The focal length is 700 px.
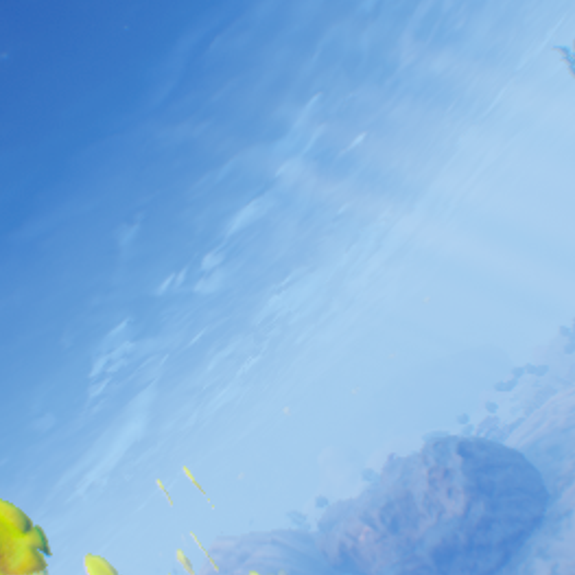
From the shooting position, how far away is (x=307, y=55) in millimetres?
19295

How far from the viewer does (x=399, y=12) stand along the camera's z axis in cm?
2192

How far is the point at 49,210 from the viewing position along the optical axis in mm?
14959

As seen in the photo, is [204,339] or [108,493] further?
[108,493]

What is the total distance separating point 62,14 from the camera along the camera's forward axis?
1151cm

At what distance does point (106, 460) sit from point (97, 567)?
101 ft

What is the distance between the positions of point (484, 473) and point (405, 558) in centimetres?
267

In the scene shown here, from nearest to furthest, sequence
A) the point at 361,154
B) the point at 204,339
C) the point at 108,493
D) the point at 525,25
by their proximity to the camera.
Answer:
the point at 361,154, the point at 204,339, the point at 525,25, the point at 108,493

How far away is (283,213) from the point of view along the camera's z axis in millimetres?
27120

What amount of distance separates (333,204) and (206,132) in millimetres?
14144

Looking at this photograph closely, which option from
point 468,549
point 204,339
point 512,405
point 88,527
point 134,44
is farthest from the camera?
point 88,527

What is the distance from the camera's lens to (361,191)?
33559mm

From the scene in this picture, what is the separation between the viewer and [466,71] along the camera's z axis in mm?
32199

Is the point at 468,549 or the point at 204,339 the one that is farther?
the point at 204,339

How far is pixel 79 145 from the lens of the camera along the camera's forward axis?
14226mm

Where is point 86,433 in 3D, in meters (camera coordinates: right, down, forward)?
(-8.51, 6.25, 28.33)

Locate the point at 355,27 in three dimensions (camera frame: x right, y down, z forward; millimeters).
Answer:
(1740, -6893, 20348)

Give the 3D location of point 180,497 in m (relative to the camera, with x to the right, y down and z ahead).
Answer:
(-10.76, 21.12, 67.00)

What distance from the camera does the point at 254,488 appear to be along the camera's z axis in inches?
2516

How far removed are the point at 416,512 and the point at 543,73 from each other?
3673cm

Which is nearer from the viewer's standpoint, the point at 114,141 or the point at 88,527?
the point at 114,141

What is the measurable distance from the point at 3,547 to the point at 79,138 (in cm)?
1269

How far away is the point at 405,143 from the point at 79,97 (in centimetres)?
2215
